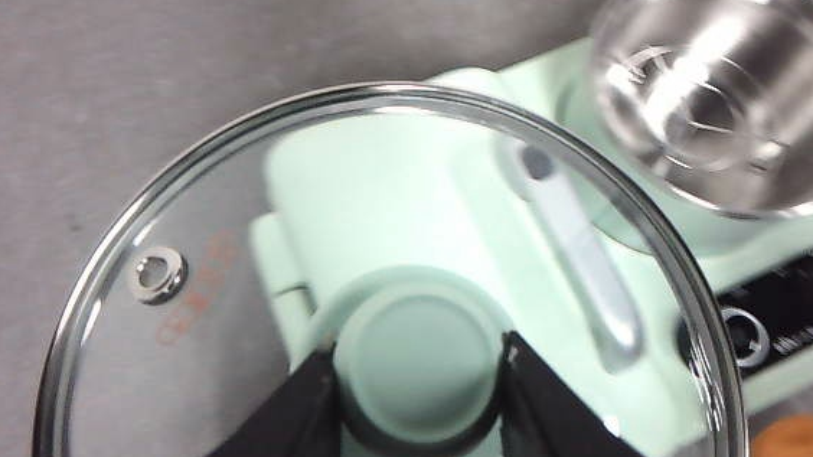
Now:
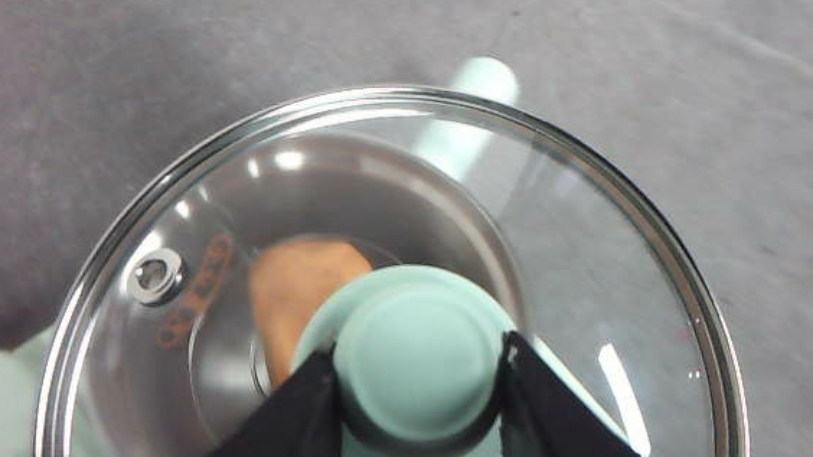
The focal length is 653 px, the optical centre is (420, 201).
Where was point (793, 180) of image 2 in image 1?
out of view
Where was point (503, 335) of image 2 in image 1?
on the gripper
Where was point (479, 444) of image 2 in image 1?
moved
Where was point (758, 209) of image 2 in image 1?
out of view
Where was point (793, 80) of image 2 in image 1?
out of view
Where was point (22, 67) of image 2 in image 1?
out of view
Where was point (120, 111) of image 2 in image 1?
out of view
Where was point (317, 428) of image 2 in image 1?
on the gripper
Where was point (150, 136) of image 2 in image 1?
out of view
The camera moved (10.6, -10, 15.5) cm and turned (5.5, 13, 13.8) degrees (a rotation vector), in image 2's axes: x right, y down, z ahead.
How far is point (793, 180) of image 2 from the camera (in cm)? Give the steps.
Same point in image 1: out of view, so can't triangulate
Depth: about 47.2 cm
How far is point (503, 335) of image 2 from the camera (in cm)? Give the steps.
Same point in image 1: it moves with the camera, so can't triangulate
Depth: about 11.4 cm
